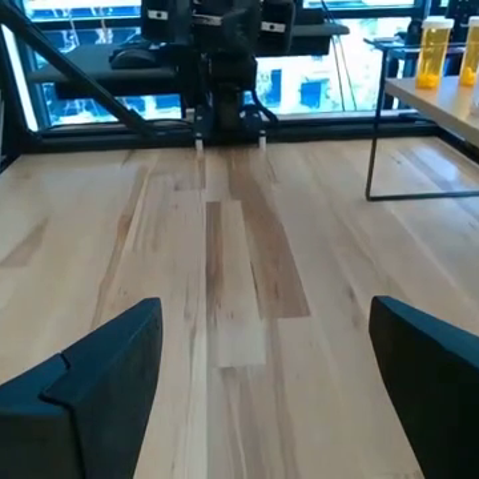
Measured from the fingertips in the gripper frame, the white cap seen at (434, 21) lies 6.8 inches right, 4.1 inches up and 13.4 inches forward.
